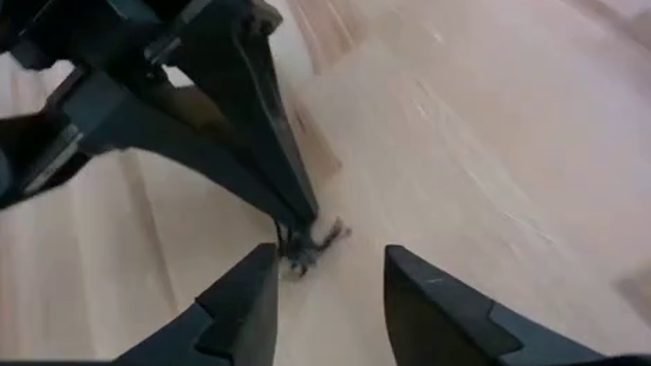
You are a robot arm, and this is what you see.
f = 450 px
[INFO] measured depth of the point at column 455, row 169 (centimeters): 16
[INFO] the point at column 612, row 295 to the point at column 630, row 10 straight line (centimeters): 9
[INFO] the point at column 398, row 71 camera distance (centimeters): 18
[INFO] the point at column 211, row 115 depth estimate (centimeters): 16
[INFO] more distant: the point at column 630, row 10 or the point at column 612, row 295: point at column 630, row 10
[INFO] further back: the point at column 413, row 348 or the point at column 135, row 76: point at column 135, row 76
